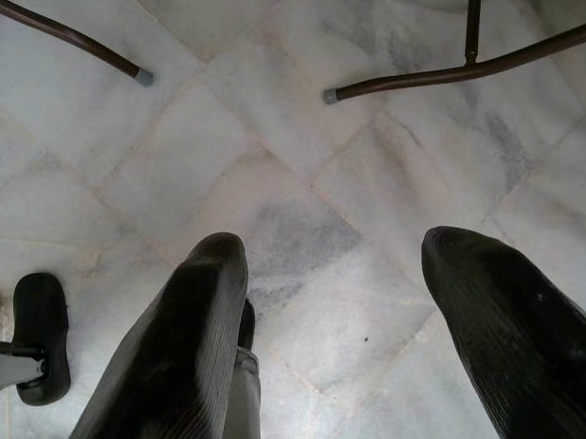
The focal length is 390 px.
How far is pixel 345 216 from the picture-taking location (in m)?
0.672

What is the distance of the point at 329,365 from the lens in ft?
2.103

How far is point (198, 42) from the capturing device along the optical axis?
2.219 feet

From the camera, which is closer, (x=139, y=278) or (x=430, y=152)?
(x=139, y=278)

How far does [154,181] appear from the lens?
0.646 meters

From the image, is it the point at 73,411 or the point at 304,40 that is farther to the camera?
the point at 304,40

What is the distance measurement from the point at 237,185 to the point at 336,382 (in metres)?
0.372

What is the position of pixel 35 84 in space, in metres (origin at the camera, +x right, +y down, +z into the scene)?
(-0.434, -0.227, 0.643)

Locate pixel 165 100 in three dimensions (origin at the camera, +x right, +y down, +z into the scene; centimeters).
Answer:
(-22.1, -20.7, 66.0)

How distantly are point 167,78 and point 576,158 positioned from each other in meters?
0.796

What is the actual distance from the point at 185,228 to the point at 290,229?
17.7 centimetres

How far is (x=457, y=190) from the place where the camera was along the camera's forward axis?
70.1 cm

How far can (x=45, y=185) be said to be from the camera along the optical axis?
24.75 inches

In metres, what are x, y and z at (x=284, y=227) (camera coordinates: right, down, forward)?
(-0.013, 0.014, 0.660)

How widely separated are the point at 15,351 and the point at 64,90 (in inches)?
16.42

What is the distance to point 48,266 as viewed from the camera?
0.616m

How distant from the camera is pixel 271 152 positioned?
0.670 m

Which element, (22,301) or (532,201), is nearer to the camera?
(22,301)

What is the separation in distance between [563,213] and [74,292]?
889 millimetres

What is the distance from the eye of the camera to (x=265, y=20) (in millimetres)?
693

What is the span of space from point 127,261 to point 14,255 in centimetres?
17.5
